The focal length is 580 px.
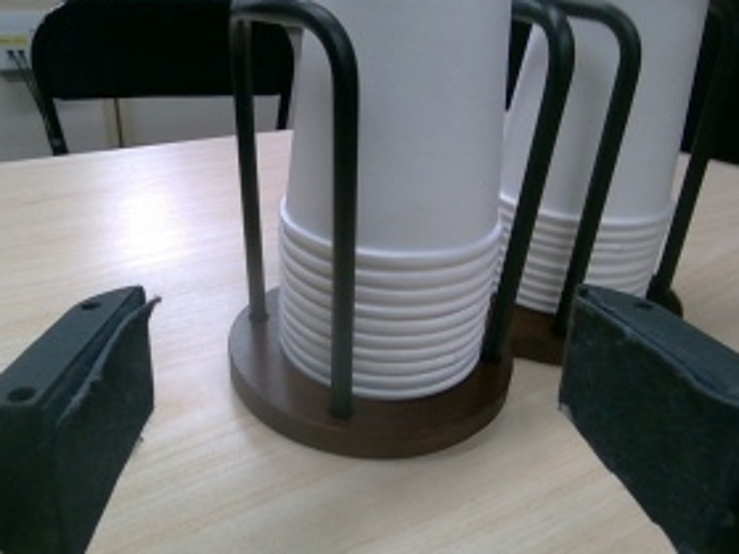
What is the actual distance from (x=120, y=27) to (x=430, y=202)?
2.947 ft

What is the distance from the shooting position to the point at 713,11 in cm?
23.4

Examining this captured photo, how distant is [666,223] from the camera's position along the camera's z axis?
244 mm

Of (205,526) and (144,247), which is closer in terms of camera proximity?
(205,526)

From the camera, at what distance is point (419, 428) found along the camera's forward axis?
0.184 metres

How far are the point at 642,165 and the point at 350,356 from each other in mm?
135

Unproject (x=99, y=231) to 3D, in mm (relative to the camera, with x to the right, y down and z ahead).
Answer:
(-160, -27, 324)

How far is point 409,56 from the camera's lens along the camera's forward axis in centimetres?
15.0

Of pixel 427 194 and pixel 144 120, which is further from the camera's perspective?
pixel 144 120

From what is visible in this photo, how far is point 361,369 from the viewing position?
186mm

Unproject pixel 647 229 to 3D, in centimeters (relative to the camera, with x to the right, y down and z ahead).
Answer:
(10.6, -1.8, 23.5)

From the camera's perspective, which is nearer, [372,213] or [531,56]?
[372,213]

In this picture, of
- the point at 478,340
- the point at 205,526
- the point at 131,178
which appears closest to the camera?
the point at 205,526

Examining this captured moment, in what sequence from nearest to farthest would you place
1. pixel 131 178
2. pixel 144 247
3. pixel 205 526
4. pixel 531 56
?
pixel 205 526 → pixel 531 56 → pixel 144 247 → pixel 131 178

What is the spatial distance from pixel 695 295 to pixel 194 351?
244 mm

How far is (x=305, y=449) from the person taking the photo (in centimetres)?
18.5

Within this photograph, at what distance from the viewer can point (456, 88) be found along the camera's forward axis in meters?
0.157

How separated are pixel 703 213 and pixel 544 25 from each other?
0.299 meters

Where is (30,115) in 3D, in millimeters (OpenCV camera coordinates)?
(-815, -390, 1295)

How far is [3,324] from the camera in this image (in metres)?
0.232

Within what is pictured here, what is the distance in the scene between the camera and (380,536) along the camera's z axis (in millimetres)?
159

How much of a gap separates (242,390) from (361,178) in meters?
0.088

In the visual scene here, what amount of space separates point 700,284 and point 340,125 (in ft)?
0.817
